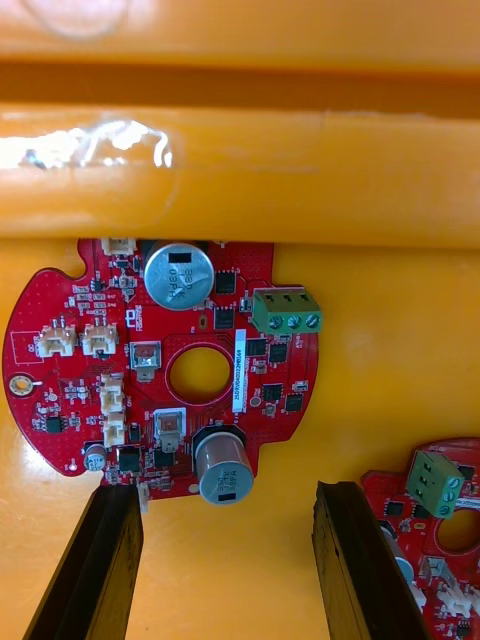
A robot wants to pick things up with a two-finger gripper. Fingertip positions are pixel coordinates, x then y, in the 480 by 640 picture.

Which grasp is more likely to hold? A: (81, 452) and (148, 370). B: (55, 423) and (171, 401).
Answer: B

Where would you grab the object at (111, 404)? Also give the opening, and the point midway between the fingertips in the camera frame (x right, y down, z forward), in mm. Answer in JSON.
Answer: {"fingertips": [[62, 414], [164, 405]], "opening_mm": 29, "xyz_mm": [-34, 29, 114]}

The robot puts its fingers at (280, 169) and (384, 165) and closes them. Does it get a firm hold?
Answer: No

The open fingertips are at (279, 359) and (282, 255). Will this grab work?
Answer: Yes

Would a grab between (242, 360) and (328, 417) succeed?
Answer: No

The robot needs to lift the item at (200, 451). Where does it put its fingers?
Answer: [[161, 473], [278, 441]]

